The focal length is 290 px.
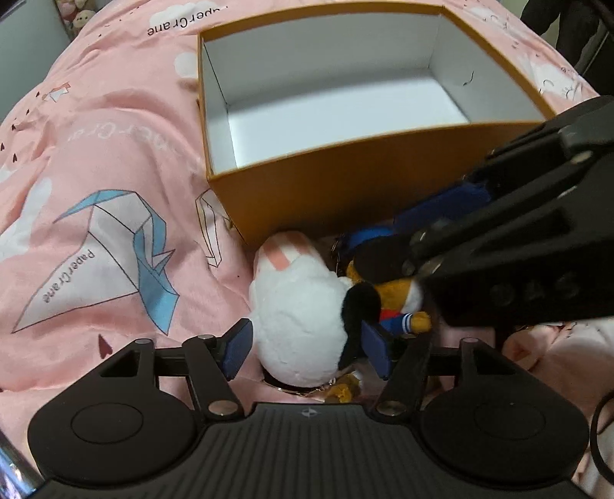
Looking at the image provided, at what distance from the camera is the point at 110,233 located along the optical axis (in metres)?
0.144

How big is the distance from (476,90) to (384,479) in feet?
1.127

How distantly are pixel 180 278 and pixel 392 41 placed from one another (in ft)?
1.114

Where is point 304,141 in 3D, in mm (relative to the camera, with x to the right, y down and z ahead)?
(-5, -112, 271)

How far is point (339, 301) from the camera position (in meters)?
0.151

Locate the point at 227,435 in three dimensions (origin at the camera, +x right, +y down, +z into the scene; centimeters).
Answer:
(-1.7, 3.9, 5.0)

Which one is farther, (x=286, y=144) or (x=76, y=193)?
(x=286, y=144)

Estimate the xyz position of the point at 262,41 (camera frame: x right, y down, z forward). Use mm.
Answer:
(-49, -222, 234)

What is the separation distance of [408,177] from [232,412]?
0.591ft

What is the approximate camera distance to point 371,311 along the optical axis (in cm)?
14.5

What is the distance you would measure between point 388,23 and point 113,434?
379 millimetres

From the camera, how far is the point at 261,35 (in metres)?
0.225

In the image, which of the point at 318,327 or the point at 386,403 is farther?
the point at 318,327

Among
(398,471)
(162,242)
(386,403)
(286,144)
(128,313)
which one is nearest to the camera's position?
(398,471)

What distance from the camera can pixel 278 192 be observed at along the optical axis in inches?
6.55

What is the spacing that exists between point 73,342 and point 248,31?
0.983ft

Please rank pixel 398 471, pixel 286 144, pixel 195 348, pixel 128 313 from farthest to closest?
1. pixel 286 144
2. pixel 128 313
3. pixel 195 348
4. pixel 398 471

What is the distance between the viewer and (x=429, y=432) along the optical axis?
4.8 cm

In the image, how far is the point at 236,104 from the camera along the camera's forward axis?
0.298m

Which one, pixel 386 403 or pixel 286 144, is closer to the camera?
pixel 386 403

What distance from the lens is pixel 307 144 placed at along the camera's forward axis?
26.9 centimetres

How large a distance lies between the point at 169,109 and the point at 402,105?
0.252m

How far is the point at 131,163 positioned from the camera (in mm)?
172
